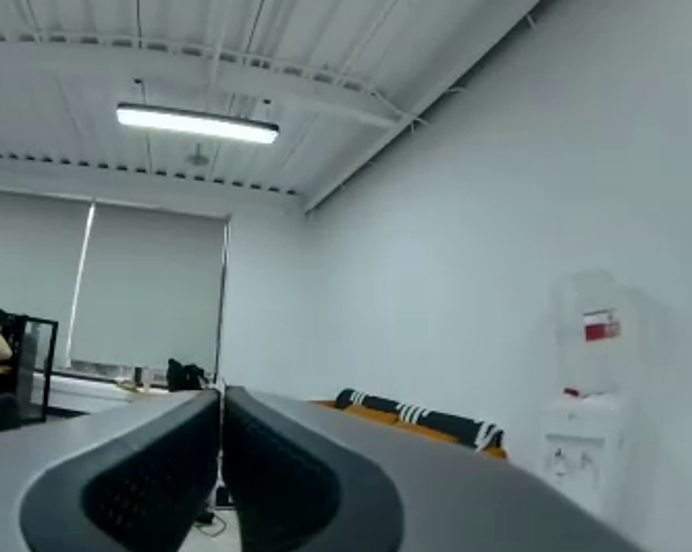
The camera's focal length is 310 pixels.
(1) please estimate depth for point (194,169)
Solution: Roughly 10.2 ft
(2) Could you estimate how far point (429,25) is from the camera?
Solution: Roughly 5.4 ft
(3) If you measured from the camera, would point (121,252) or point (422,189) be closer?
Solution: Point (422,189)
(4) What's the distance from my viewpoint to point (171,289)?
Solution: Roughly 10.6 ft
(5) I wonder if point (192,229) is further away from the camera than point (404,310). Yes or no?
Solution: Yes
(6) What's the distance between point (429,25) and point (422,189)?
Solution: Roughly 3.6 ft
